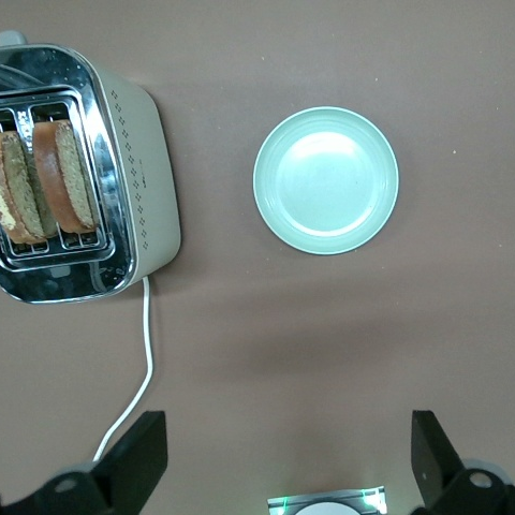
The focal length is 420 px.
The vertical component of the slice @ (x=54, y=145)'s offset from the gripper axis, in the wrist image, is 0.147 m up.
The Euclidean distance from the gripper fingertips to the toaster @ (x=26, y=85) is 0.412 m.
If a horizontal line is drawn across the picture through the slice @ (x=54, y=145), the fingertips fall below it.
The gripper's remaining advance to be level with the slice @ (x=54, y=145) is 0.210 m.
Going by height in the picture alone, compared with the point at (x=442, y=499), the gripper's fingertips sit higher.
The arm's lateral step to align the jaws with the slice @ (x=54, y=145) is 0.220 m left.
